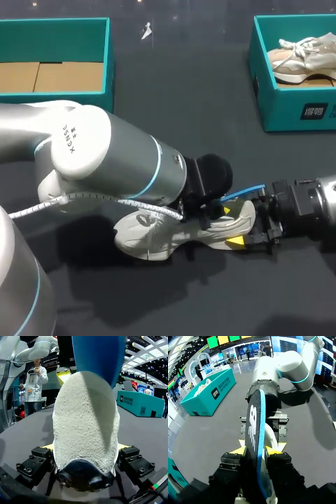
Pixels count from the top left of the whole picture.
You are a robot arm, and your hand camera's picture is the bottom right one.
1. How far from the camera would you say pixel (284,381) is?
Somewhere near 17.5 inches.
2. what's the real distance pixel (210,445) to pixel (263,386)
I'd say 11.3 inches.
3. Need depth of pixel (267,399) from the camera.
Around 7.3 inches.
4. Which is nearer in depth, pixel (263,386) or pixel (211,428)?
Closer: pixel (263,386)
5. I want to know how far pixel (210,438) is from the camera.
Around 11.0 inches.
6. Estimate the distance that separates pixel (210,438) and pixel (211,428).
That's roughly 2.0 inches.
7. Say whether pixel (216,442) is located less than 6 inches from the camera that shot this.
Nope.
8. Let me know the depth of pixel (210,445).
10.1 inches from the camera.
